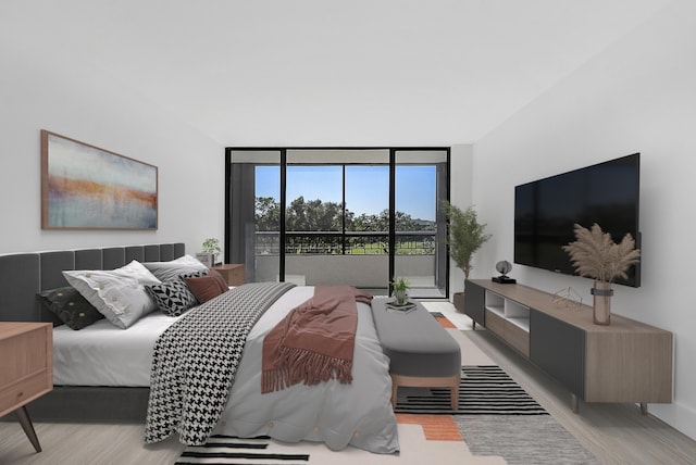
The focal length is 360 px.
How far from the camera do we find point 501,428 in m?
2.14

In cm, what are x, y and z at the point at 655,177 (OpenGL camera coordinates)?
(200, 36, -233)

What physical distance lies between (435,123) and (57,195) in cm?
403

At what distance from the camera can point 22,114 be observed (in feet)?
8.02

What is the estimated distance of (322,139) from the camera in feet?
17.8

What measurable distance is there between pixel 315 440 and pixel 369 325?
32.7 inches

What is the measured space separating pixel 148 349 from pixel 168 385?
0.27 metres

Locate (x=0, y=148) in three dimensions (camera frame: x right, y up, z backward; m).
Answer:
(-2.24, 0.54, -2.31)

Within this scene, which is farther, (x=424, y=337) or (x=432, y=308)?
(x=432, y=308)

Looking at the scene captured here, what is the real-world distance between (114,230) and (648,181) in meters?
4.27

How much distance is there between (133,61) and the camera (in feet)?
9.84

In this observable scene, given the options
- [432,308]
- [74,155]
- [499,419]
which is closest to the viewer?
[499,419]

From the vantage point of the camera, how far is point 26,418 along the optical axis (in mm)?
1826

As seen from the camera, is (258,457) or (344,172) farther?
(344,172)

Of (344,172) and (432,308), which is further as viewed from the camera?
(344,172)

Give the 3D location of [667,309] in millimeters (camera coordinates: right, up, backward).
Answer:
(1974, -474, -2217)

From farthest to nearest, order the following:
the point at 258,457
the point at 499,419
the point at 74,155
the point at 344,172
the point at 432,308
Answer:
the point at 344,172
the point at 432,308
the point at 74,155
the point at 499,419
the point at 258,457

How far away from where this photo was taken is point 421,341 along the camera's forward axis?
229 centimetres

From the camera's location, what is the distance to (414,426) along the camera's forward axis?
2.16m

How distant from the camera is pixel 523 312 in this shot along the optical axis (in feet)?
11.1

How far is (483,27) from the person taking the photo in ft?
8.17

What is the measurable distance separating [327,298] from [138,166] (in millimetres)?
2403

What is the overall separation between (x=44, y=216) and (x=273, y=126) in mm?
2834
